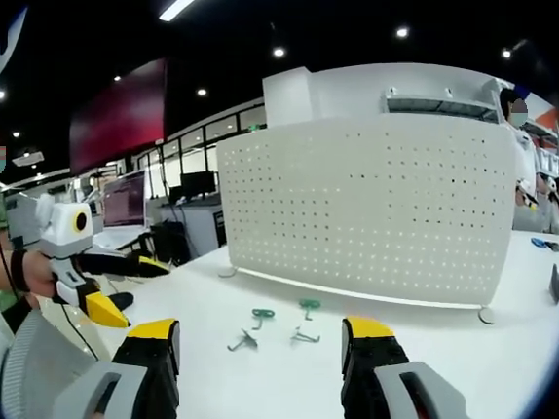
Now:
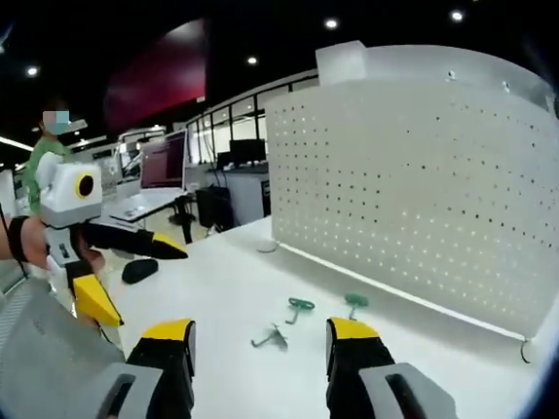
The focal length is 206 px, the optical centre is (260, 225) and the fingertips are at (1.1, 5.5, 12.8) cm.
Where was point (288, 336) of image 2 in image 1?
[258, 338]
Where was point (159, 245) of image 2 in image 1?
[145, 266]
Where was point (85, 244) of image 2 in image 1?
[82, 271]
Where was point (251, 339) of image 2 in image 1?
[227, 344]
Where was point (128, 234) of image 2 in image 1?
[118, 259]
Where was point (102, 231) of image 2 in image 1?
[96, 259]
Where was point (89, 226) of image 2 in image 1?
[84, 256]
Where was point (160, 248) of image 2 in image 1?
[146, 269]
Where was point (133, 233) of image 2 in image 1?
[123, 258]
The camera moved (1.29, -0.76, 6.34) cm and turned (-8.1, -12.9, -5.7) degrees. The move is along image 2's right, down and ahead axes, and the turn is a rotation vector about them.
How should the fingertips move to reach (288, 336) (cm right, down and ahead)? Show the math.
In image 1: (258, 338)
Lens distortion: too large to triangulate
Depth by eye ≈ 26.5 cm
Right of the camera ≈ 4.1 cm
Down from the camera ≈ 16.0 cm
From the fingertips = (right, down, depth) − fingertips = (4.1, 16.0, 26.5) − (1.1, 5.5, 12.8) = (3.0, 10.5, 13.7) cm
Between the fingers? no
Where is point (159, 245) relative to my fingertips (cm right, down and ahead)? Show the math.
In image 1: (145, 266)
Lens distortion: too large to triangulate
Depth by eye ≈ 22.0 cm
Right of the camera ≈ -11.9 cm
Down from the camera ≈ 2.3 cm
From the fingertips = (right, down, depth) − fingertips = (-11.9, 2.3, 22.0) − (1.1, 5.5, 12.8) = (-13.0, -3.2, 9.2) cm
Between the fingers? no
